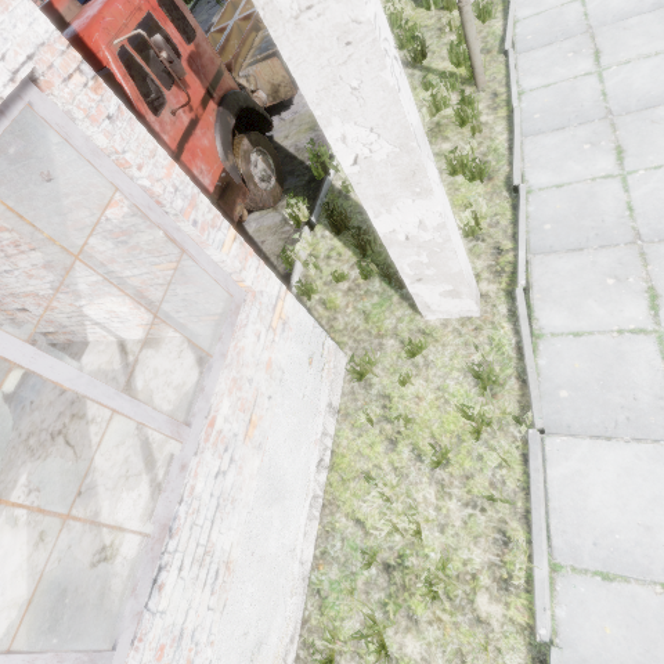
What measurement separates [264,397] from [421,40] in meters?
7.20

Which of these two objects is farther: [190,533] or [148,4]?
[148,4]

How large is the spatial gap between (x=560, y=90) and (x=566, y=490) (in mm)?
5271

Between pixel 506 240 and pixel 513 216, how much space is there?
0.36 m

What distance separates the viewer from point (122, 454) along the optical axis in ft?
14.9

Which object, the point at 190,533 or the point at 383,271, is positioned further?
the point at 383,271

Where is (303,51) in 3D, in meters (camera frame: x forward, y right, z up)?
(2.60, -0.18, 1.75)

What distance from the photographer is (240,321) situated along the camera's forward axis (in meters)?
3.73

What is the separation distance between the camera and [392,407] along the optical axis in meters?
4.89

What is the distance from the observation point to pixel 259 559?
3.73 m

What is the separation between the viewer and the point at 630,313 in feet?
14.3

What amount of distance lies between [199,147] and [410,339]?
12.4 ft

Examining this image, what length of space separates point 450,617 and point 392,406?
184 centimetres

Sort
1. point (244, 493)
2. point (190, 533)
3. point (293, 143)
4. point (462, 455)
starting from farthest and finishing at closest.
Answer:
1. point (293, 143)
2. point (462, 455)
3. point (244, 493)
4. point (190, 533)

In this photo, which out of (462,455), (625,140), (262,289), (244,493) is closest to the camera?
(244,493)

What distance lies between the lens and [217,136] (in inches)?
235

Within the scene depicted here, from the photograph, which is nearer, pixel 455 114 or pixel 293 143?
pixel 455 114

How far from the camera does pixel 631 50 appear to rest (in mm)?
5864

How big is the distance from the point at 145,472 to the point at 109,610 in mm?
1081

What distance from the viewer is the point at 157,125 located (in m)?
5.02

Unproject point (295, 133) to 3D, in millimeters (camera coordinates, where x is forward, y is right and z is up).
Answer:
(8532, -749, 4013)

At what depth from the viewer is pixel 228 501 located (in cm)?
342

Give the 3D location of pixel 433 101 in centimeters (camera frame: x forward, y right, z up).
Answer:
(674, 158, 362)
